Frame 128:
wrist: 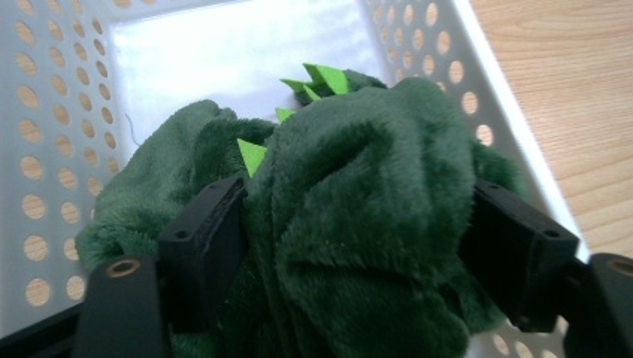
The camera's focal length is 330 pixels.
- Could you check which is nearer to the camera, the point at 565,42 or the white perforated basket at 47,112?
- the white perforated basket at 47,112
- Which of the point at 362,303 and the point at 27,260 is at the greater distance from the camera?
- the point at 27,260
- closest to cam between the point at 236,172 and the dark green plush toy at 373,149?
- the dark green plush toy at 373,149
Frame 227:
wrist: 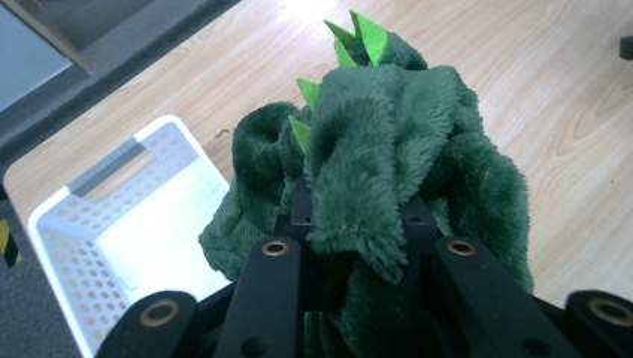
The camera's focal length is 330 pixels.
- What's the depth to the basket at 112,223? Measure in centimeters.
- 37.2 centimeters
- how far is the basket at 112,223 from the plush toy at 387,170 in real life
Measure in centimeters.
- 39.3 centimeters
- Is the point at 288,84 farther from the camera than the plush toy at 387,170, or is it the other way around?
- the point at 288,84
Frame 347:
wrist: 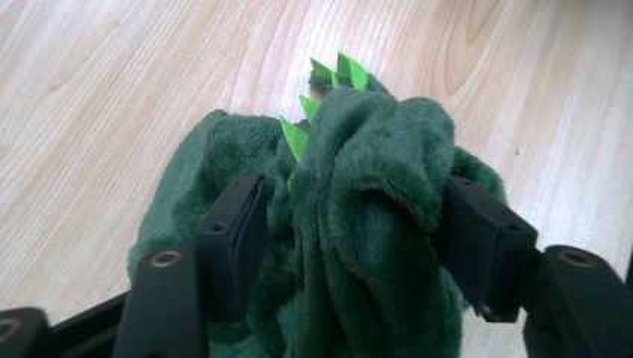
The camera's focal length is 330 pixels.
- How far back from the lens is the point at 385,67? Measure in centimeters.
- 20.6 centimeters
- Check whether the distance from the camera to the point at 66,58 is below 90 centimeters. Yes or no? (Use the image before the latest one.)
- no
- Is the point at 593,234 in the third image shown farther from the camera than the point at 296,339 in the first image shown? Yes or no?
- yes
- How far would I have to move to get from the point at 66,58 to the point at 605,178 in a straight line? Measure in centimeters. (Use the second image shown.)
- 162.5 centimeters
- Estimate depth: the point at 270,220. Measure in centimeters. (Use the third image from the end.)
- 8.6 centimeters
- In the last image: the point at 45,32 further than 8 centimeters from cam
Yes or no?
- yes
